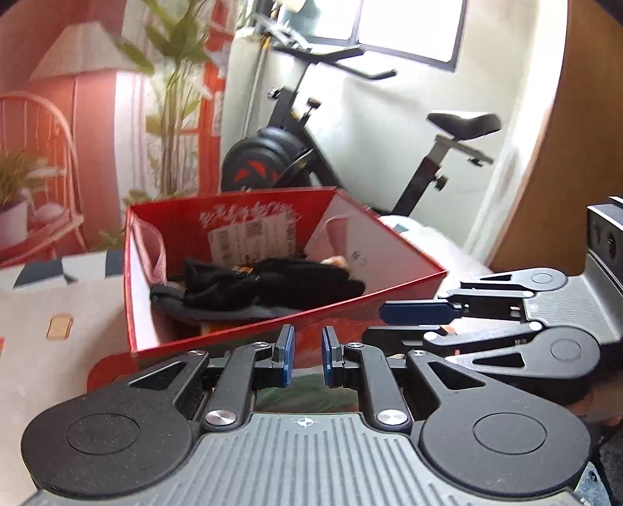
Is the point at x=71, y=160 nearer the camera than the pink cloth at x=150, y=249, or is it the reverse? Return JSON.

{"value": "pink cloth at x=150, y=249"}

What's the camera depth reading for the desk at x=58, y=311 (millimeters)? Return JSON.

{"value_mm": 294}

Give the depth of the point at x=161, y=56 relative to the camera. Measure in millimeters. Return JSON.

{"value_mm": 535}

